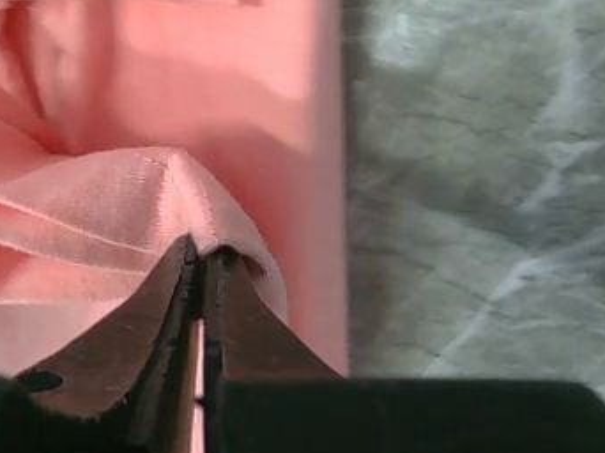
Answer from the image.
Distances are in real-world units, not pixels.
Pixel <335, 360> to pixel <71, 137>, how far? Answer: 3.8 inches.
Depth of pixel <30, 253> from the viewer? Answer: 6.8 inches.
Estimate, in the real 3D scene, the distance from pixel <30, 253> to pixel <492, 239>. Answer: 4.4 inches.
How far away from the viewer does pixel <78, 183> sit? Answer: 6.3 inches.
Tell me the distance from the camera to pixel <501, 57>. Answer: 5.6 inches.
Tell me if pixel <492, 239> is farther away than pixel <71, 137>. Write 1 for yes and 0 for no. Answer: 0
I'd like the distance from the camera to pixel <107, 94>. Answer: 7.2 inches.
